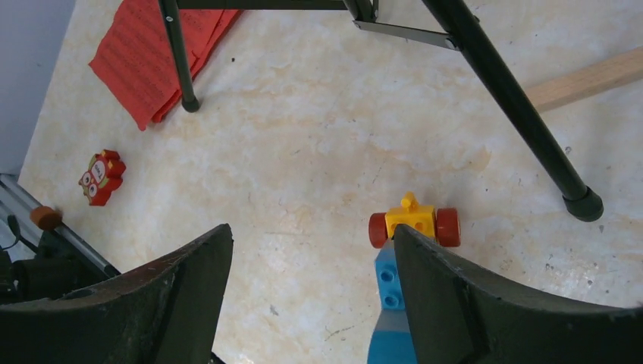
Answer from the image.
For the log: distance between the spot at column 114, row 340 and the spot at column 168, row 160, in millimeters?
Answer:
About 381 mm, straight-line.
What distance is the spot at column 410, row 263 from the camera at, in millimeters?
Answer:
Estimated at 124 mm.
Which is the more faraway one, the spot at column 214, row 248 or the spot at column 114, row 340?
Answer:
The spot at column 214, row 248 sits farther back.
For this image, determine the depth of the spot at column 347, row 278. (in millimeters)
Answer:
Maybe 290 mm.
